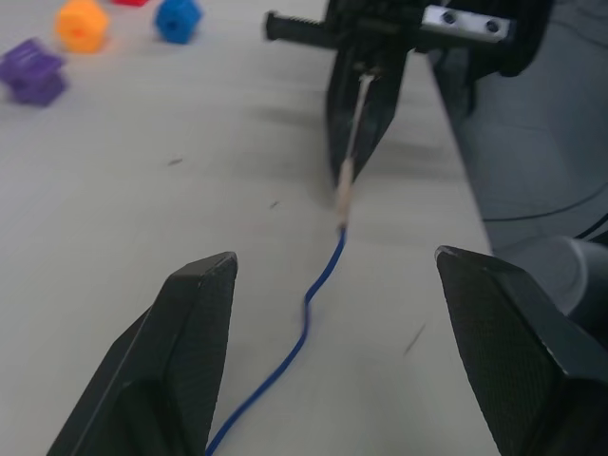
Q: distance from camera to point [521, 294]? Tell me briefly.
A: It's roughly 6.7 centimeters from the lens.
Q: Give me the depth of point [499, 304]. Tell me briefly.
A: Looks like 6.8 centimeters.
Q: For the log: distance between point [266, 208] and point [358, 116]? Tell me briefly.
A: 6.3 centimeters
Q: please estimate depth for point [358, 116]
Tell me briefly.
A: 17.8 centimeters or so.
